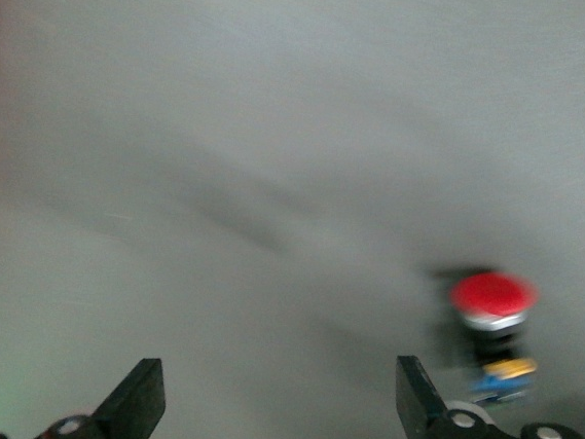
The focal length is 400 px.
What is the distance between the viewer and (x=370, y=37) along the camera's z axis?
0.662 ft

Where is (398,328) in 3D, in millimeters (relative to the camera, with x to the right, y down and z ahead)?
(71, 73, 261)

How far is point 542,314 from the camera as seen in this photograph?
23.9 centimetres

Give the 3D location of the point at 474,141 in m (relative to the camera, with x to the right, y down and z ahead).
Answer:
(0.098, -0.042, 0.211)

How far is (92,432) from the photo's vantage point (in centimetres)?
10.5

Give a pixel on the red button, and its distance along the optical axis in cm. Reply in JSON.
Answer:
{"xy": [494, 317], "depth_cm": 21.0}

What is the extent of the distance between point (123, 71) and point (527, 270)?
0.862 ft

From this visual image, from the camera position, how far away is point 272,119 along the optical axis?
226mm

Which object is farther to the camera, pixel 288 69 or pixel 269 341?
pixel 269 341

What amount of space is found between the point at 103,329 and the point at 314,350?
0.16 m

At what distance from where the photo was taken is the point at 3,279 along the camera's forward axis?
0.31 metres

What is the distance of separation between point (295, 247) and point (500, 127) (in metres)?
0.13

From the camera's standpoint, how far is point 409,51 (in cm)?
20.1

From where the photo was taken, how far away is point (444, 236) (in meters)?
0.23

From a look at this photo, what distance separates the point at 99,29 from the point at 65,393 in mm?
295

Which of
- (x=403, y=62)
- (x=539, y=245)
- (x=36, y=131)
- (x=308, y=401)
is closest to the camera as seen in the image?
(x=403, y=62)

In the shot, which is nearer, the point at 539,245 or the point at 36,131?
the point at 539,245

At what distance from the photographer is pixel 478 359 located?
22.2cm
